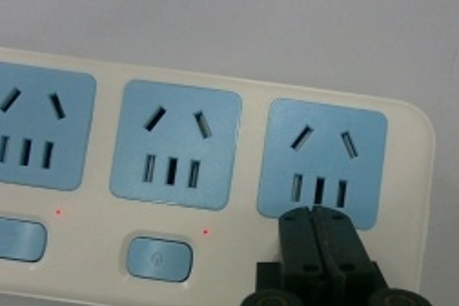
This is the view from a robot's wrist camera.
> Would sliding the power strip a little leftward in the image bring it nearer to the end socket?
No
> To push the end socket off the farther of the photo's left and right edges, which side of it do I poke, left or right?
Right
